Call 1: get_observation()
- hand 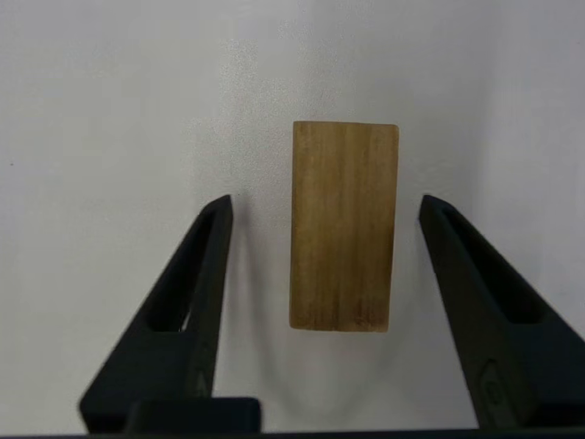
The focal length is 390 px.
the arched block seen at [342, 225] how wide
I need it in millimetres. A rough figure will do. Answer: Around 28 millimeters.
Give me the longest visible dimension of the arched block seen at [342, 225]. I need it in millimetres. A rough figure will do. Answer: Around 56 millimeters.
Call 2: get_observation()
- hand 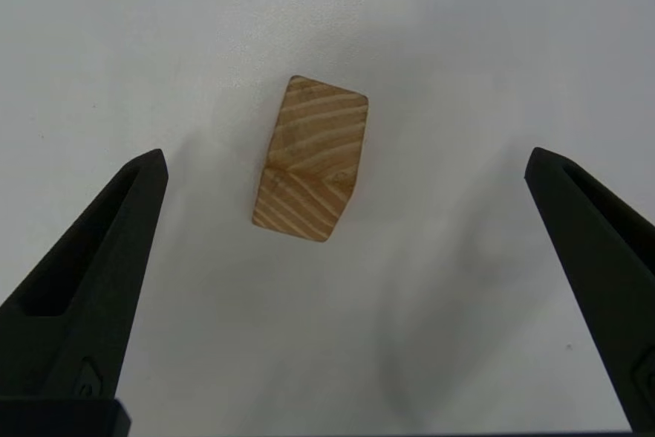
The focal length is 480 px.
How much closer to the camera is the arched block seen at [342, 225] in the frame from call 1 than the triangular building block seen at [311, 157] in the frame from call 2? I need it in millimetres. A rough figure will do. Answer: 22 millimeters.
